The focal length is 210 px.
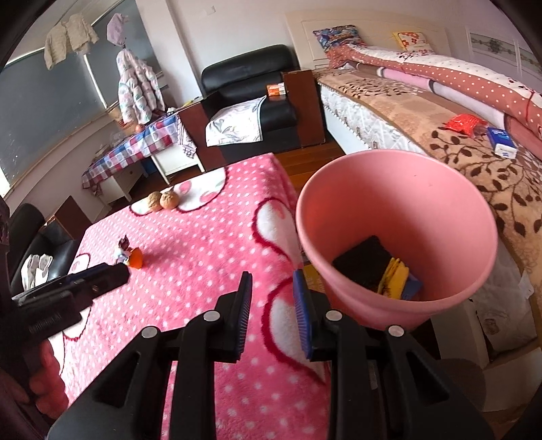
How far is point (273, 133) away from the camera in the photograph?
1297 millimetres

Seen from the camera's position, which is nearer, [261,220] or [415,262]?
[261,220]

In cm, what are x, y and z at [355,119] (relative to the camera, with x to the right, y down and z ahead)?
(33.8, -41.7, 72.1)

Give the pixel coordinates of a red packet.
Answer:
[463,124]

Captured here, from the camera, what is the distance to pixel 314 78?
1100 millimetres

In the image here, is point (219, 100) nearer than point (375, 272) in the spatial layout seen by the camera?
No

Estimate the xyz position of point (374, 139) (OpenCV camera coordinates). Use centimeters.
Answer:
(34.8, -28.5, 60.7)

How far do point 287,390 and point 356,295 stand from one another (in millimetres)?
87

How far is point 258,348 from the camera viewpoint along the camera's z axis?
0.149 meters

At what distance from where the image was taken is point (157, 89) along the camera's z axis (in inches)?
52.57

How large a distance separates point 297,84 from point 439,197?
1.181 metres

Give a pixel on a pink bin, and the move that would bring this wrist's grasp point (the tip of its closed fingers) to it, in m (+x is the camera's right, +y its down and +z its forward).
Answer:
(397, 233), offset (0.215, -0.018, 0.185)

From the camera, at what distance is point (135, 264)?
24.6cm

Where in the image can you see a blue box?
[502, 142]

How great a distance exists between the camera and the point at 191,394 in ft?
0.131

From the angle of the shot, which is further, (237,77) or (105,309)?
(237,77)

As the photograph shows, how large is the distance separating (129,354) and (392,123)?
0.621 meters

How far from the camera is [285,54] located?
4.350 feet

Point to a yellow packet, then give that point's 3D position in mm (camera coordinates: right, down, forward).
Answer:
(394, 277), at (181, 80, 263)

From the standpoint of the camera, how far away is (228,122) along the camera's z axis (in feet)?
4.031

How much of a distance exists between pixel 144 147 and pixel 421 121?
5.553 ft
